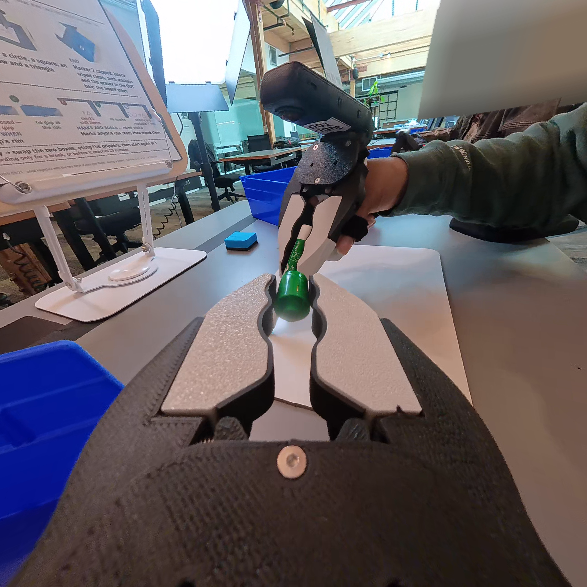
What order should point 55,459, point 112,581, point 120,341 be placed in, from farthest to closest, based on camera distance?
point 120,341 > point 55,459 > point 112,581

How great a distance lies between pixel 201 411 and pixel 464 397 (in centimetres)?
7.0

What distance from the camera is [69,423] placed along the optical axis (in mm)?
137

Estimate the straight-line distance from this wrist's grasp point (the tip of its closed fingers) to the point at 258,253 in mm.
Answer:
329

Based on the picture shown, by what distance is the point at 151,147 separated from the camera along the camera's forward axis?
38.6 centimetres

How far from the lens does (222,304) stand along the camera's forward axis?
0.334ft

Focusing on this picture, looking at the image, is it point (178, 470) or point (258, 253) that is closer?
point (178, 470)

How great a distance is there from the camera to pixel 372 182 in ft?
0.86

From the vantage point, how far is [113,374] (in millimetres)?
239

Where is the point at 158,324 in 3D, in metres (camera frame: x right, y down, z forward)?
(-0.165, 0.038, 0.300)

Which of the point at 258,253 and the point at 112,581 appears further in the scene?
the point at 258,253

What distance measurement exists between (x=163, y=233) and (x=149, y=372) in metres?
3.61

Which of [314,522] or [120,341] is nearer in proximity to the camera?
[314,522]

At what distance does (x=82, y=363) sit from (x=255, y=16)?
632.6cm

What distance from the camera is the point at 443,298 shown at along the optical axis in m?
0.29

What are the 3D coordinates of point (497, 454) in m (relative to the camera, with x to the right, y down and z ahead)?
(0.046, 0.036, 0.055)

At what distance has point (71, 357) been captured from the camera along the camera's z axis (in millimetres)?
123

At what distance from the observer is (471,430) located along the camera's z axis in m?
0.06

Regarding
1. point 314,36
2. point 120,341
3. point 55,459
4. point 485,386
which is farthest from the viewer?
point 314,36

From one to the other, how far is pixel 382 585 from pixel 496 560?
0.061 feet

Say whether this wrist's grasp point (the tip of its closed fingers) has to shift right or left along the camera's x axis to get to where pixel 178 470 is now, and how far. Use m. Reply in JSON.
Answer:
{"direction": "left", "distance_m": 0.022}

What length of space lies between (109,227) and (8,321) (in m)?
2.21

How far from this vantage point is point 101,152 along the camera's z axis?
32.4cm

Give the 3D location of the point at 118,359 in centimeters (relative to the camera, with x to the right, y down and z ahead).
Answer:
(-18.0, 6.8, 25.4)

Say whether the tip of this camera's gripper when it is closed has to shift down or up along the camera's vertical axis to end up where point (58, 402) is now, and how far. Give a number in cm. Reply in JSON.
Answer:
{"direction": "down", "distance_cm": 6.6}

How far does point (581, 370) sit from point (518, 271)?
0.560 ft

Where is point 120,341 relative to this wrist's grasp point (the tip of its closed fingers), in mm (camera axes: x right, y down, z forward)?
(-196, 63, 135)
